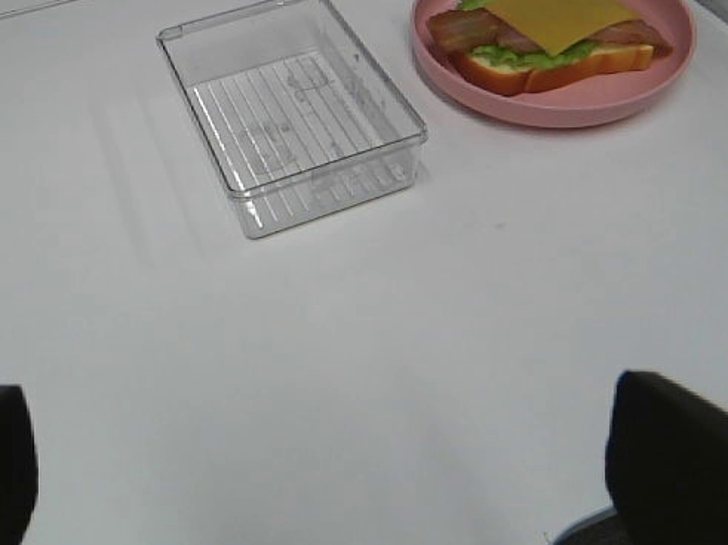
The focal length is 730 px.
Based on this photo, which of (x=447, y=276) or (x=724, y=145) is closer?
(x=447, y=276)

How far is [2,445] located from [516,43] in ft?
1.653

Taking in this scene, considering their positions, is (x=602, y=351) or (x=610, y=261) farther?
(x=610, y=261)

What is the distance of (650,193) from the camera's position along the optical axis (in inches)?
19.36

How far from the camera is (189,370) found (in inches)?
16.10

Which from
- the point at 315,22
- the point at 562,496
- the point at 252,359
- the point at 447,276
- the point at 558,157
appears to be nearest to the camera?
the point at 562,496

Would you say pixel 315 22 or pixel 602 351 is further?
pixel 315 22

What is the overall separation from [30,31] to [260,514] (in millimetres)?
480

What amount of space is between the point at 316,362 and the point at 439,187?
0.516 ft

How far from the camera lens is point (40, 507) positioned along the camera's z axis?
0.362m

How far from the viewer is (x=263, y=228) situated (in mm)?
468

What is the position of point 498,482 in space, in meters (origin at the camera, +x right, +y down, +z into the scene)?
(0.066, 0.103, 0.371)

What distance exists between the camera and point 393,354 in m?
0.416

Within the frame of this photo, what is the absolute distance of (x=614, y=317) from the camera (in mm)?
431

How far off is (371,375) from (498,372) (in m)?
0.069

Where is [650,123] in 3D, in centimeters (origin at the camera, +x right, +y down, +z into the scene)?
(20.3, -10.6, 53.4)

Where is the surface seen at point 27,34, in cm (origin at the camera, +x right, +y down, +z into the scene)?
(-29.1, -20.6, 61.3)

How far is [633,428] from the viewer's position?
4.59 inches

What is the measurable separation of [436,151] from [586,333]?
169 mm

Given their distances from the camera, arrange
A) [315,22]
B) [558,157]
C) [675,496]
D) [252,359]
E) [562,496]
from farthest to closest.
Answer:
[315,22]
[558,157]
[252,359]
[562,496]
[675,496]

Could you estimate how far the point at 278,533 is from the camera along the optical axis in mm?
354

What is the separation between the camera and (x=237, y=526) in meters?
0.357

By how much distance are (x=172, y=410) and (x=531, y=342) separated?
0.202 metres
